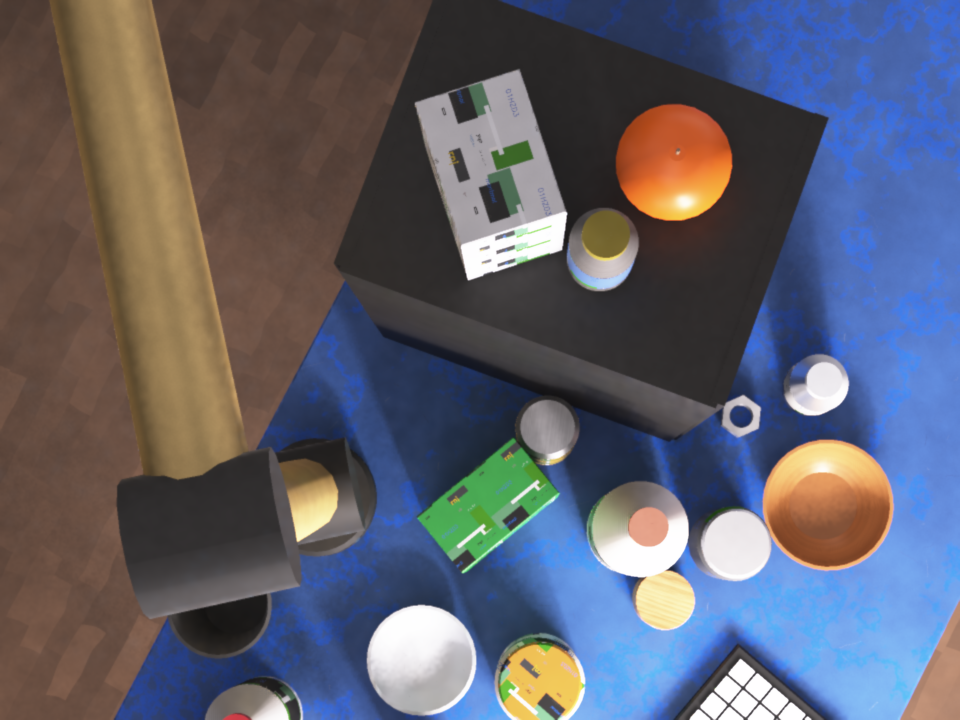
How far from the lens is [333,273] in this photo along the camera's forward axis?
2777 millimetres

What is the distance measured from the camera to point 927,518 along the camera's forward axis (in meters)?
1.928

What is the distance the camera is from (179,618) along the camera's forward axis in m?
1.845

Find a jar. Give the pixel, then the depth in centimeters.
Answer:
(730, 543), 180.6 centimeters

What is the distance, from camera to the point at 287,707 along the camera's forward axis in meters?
1.827

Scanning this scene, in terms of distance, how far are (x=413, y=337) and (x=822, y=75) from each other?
0.455 meters

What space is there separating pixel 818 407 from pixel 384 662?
43.8cm

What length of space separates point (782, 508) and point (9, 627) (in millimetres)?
1208

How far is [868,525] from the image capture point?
1.914m

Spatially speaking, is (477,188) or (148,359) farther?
(477,188)

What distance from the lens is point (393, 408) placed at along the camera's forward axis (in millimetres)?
1945

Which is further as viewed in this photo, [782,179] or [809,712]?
[809,712]

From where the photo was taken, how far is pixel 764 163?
1.481 metres

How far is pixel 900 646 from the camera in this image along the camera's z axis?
6.295ft

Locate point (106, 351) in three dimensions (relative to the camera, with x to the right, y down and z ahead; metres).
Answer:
(-0.474, -0.011, 2.774)

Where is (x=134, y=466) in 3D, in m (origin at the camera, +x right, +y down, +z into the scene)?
(-0.437, 0.135, 2.761)

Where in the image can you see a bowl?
(828, 505)

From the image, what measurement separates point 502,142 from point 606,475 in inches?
26.34

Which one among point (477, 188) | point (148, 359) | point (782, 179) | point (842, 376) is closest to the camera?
point (148, 359)
